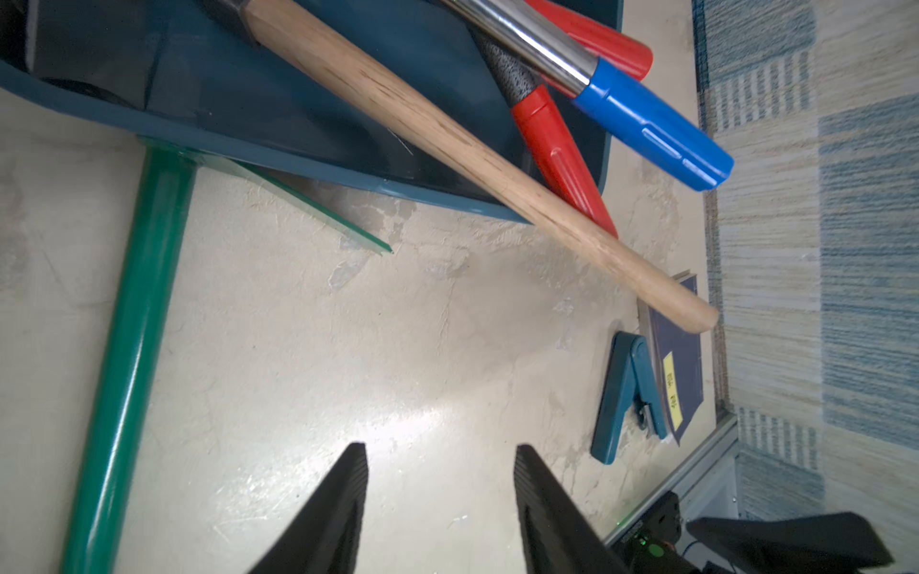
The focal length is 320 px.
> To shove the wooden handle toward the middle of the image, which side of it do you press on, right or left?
left
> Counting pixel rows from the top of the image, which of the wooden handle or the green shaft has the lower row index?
the wooden handle
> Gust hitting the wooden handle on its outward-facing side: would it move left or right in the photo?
right
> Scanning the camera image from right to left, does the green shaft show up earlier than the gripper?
no
